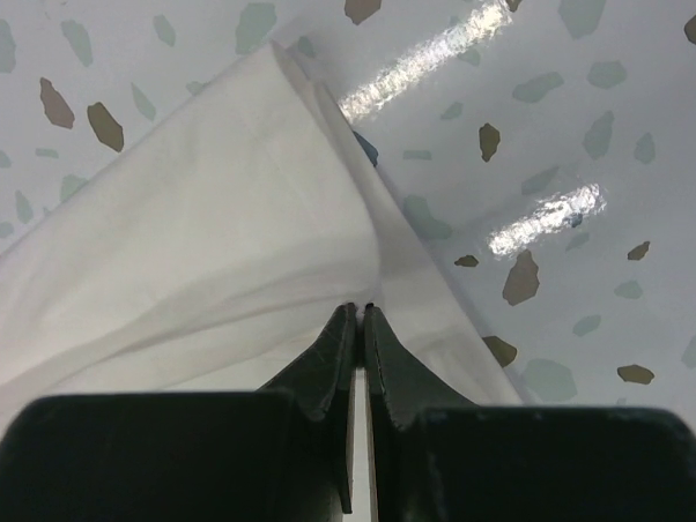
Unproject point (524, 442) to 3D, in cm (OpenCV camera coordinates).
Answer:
(1.2, 1.3, 3.1)

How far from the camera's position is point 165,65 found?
17.6cm

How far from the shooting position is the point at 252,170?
178 millimetres

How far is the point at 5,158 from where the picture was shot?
0.663ft

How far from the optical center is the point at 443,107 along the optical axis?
0.527 ft

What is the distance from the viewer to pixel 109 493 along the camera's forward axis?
30 millimetres

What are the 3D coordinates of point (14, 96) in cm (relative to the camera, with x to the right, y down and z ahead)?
(-13.9, -6.9, 19.2)

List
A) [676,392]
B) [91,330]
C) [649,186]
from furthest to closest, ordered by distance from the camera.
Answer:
[91,330] > [676,392] > [649,186]

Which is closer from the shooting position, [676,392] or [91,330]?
[676,392]

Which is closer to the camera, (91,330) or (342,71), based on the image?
(342,71)

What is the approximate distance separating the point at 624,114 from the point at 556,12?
41 millimetres

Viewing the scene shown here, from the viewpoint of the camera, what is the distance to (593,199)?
16.0 centimetres

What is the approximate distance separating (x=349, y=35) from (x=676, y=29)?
0.106m

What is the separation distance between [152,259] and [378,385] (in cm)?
14.3

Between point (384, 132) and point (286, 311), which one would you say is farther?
point (286, 311)

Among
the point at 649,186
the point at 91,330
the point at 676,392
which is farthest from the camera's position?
the point at 91,330

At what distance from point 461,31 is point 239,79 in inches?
3.18

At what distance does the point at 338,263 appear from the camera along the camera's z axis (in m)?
0.180

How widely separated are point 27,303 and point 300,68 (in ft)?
0.543

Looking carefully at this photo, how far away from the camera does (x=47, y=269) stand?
206 mm

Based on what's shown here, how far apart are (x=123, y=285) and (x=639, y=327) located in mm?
213

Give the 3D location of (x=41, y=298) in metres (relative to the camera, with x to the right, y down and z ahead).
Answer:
(-0.140, 0.017, 0.211)

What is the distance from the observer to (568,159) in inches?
6.20
